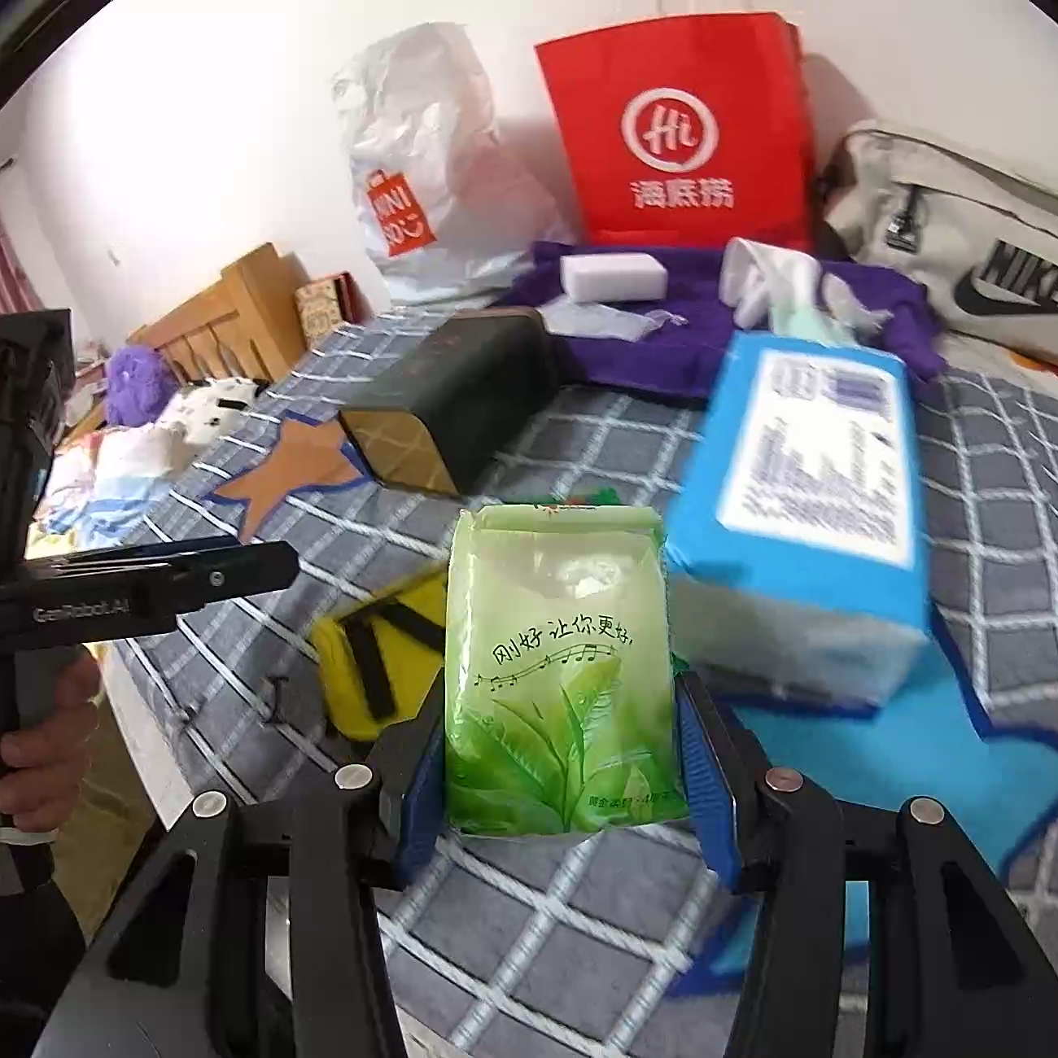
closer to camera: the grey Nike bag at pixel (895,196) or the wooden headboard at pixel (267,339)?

I'd say the grey Nike bag.

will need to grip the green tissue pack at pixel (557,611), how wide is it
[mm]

Probably around 47 mm.

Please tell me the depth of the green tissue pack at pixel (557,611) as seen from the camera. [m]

Approximately 0.104 m.

